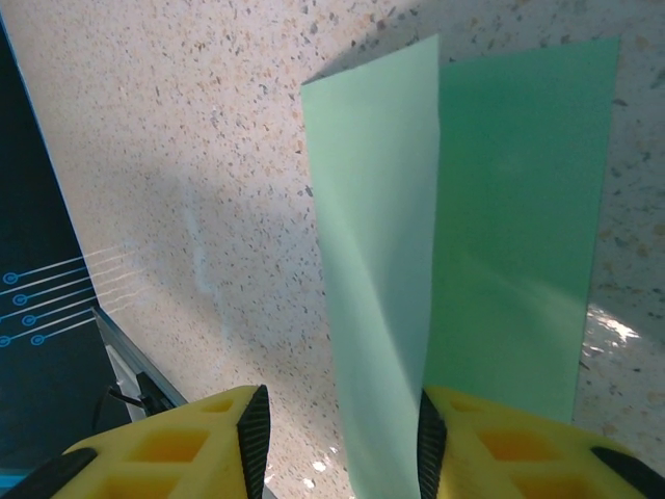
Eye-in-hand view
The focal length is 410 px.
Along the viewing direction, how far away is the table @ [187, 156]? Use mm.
About 235 millimeters
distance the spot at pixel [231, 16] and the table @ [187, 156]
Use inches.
About 3.6 inches
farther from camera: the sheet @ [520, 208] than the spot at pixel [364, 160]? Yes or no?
No
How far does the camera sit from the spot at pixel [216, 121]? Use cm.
About 19.9 centimeters
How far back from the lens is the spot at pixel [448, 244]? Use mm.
About 125 millimeters
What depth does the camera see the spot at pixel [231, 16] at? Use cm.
About 16.5 centimeters
